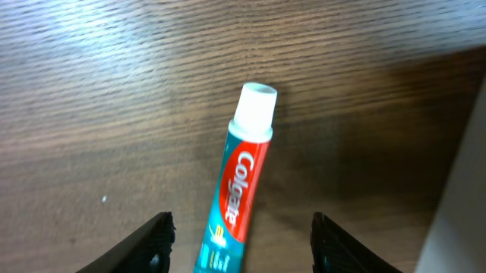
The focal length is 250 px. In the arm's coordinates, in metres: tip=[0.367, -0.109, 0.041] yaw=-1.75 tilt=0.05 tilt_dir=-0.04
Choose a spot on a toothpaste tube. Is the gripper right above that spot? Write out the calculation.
Toothpaste tube: at (250, 132)
Where the gripper would land: (243, 178)
Error right in the image ~ 0.004 m
Error up in the image ~ 0.024 m
Image right, in the arm's axes = (cos(yaw), sin(yaw)) = (cos(-1.75), sin(-1.75)) = (-0.178, -0.984)
Image up, in the arm's axes = (-sin(yaw), cos(yaw)) = (0.984, -0.178)
Move = error right * image right + error up * image up = 0.004 * (-0.178, -0.984) + 0.024 * (0.984, -0.178) = (0.023, -0.008) m
New position = tip + move = (0.367, -0.109) + (0.023, -0.008) = (0.390, -0.117) m
Length of the move = sqrt(0.023**2 + (-0.008)**2) = 0.024 m
Lined up (within 0.02 m)? 0.024 >= 0.02, so no
